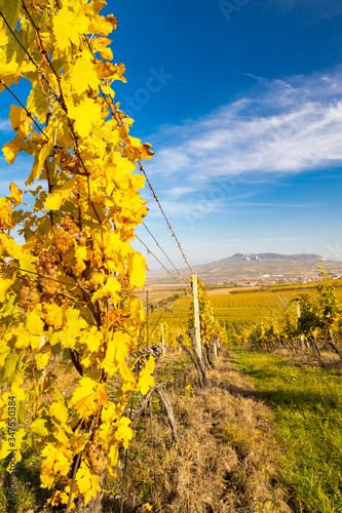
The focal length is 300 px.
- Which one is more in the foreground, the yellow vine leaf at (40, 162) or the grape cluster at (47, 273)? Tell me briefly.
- Looks like the yellow vine leaf.
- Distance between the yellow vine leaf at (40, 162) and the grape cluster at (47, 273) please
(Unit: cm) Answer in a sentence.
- That's roughly 29.8 cm.
